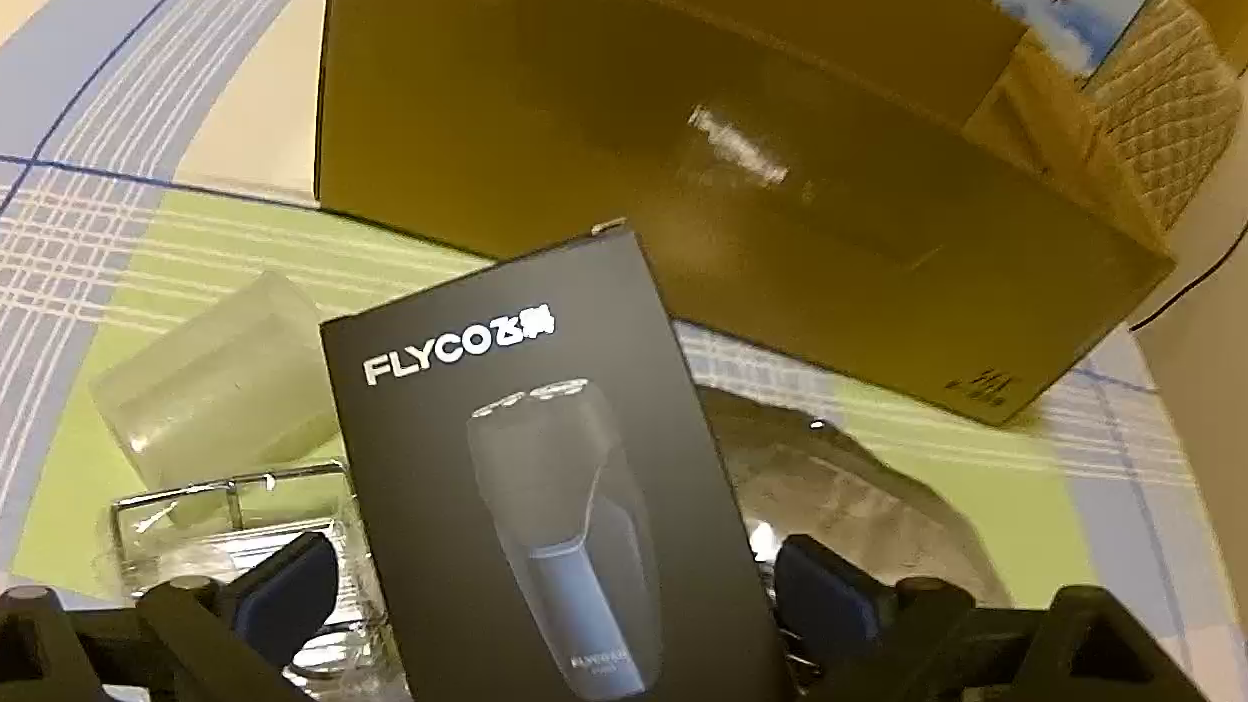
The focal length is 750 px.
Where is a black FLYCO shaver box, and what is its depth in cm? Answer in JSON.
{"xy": [564, 560], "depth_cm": 15.1}
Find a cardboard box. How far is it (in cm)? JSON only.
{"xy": [575, 28], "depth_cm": 20.6}
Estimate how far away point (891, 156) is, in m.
0.22
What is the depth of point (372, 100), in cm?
24.0
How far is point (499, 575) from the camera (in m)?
0.15
